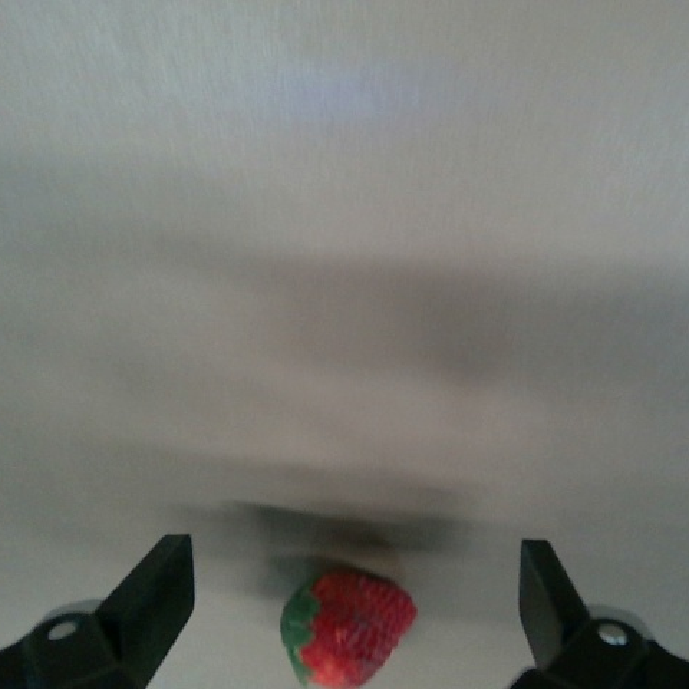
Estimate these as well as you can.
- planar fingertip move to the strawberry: left: 0.1 inches / down: 0.6 inches
